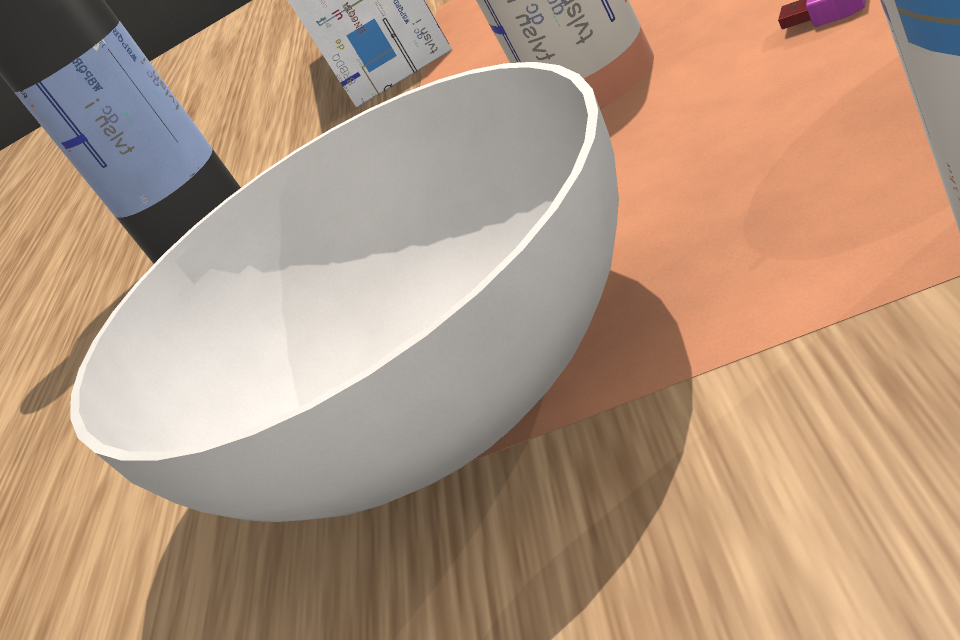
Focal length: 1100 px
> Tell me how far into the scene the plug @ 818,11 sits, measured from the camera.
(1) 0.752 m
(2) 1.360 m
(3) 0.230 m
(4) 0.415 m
4
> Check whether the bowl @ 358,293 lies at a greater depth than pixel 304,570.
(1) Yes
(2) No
1
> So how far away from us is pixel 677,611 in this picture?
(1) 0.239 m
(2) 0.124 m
1
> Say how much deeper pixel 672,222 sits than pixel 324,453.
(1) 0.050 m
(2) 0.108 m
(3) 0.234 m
2
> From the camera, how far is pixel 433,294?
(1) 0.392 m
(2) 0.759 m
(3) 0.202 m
1
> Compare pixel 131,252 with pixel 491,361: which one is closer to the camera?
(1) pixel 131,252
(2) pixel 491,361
2
